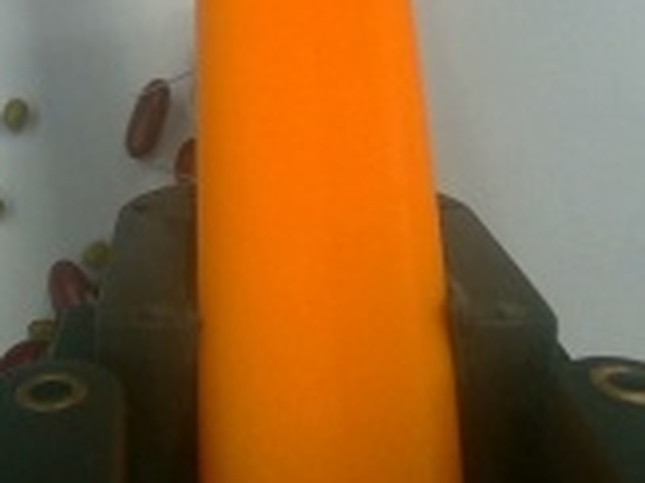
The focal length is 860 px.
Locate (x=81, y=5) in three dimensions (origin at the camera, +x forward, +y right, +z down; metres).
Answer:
(0.156, -0.045, -0.044)

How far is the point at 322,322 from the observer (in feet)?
0.237

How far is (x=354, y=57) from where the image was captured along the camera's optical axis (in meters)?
0.078

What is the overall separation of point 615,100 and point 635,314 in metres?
0.046

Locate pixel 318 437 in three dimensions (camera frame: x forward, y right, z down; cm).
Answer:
(6.9, -0.1, 1.6)

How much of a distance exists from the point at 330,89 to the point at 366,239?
1.4 centimetres

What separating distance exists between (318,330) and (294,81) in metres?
0.022

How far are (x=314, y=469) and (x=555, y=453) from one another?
0.020 meters

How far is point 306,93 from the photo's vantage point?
77mm

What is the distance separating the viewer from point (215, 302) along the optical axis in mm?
74

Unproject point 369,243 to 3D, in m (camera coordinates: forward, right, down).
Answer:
(0.075, 0.004, 0.000)

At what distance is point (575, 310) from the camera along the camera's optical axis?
165 mm

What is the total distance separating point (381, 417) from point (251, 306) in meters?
0.014

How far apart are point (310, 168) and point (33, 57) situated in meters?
0.094

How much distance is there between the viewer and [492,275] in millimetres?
84

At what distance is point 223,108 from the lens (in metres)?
0.077

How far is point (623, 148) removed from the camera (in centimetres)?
18.3

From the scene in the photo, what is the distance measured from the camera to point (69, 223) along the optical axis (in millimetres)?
141
